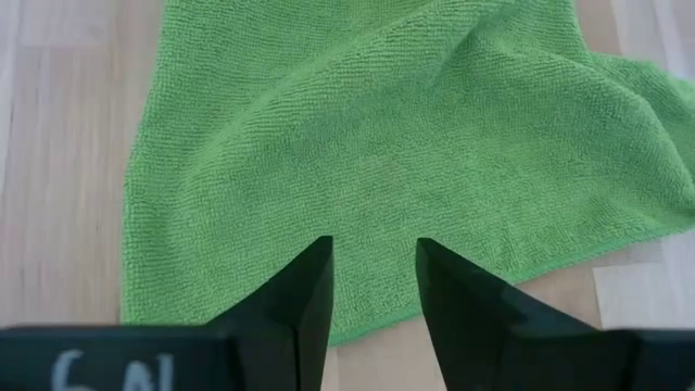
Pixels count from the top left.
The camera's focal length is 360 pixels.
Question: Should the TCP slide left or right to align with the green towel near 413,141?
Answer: Right

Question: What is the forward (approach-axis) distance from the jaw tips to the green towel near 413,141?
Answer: Around 83 millimeters

